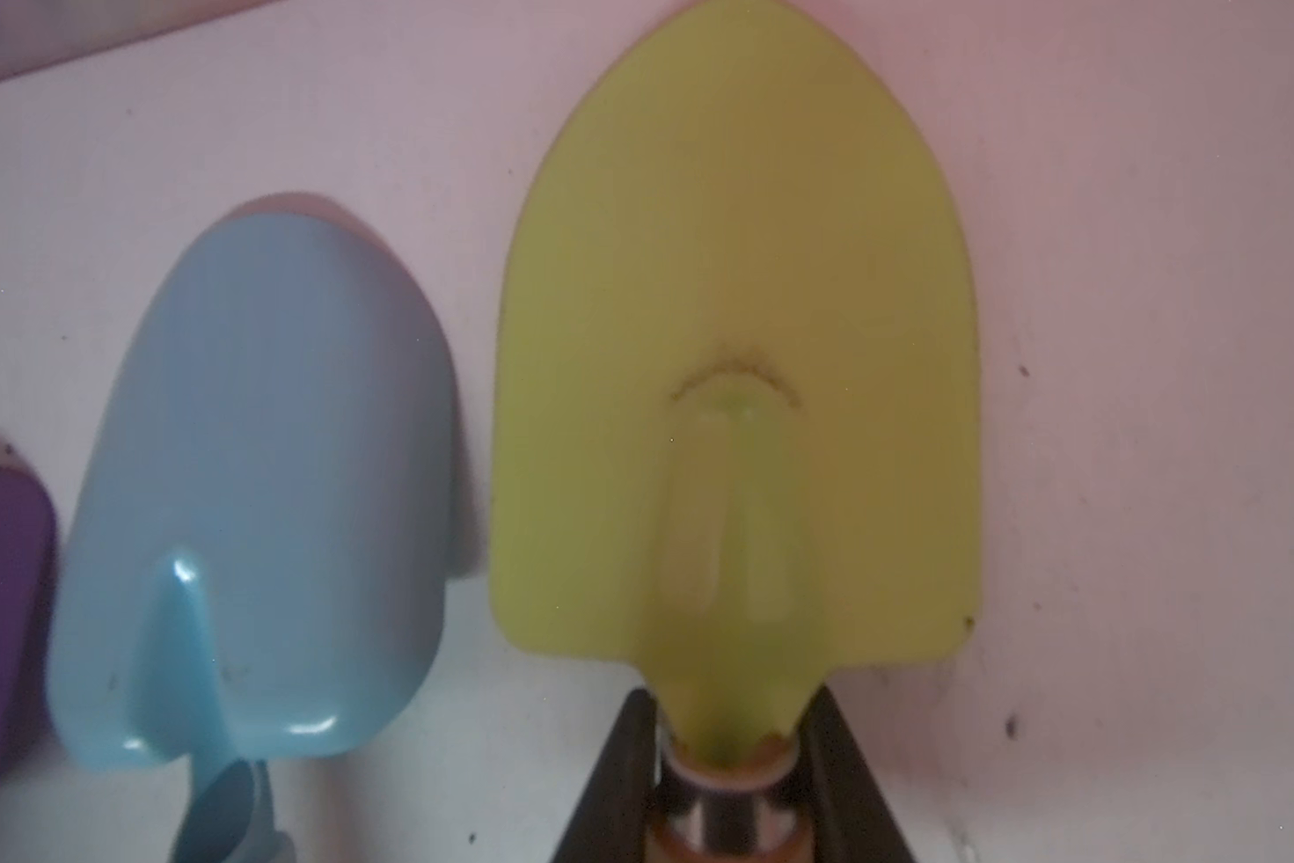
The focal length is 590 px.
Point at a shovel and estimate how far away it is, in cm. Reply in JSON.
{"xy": [246, 623], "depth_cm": 8.7}
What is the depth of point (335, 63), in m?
0.112
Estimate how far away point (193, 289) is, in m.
0.105
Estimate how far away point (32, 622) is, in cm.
11.2
